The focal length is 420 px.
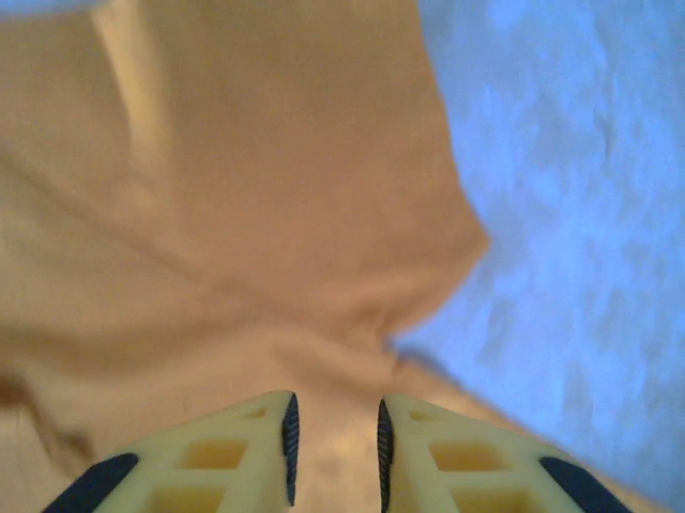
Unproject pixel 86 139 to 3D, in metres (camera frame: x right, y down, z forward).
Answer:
(-0.086, -0.042, 0.143)

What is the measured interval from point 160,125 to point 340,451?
16.7 centimetres

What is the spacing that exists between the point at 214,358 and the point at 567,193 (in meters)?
0.209

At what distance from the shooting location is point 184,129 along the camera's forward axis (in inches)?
6.10

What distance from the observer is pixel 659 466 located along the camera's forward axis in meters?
0.330

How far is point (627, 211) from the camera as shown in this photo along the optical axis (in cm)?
26.2

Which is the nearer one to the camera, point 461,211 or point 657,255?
point 461,211

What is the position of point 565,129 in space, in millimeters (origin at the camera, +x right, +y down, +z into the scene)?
(127, -72, 230)

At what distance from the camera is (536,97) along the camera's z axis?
0.715ft

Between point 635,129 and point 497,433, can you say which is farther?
point 635,129

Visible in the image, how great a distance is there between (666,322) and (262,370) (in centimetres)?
29.4

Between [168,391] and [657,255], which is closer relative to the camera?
[168,391]

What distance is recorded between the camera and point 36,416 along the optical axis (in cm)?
15.1

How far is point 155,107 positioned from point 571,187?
0.218 meters

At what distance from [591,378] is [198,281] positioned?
259 mm

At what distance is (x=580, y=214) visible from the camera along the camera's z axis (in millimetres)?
246

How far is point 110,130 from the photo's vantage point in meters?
0.146

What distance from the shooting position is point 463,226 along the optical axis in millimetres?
213

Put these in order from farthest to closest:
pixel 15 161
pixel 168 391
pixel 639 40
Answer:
pixel 639 40 > pixel 168 391 > pixel 15 161

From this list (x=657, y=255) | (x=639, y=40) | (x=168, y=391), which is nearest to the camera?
(x=168, y=391)

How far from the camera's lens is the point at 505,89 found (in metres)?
0.209

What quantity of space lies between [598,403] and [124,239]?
1.010 feet

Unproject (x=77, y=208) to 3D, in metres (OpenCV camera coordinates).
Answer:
(-0.090, -0.018, 0.146)
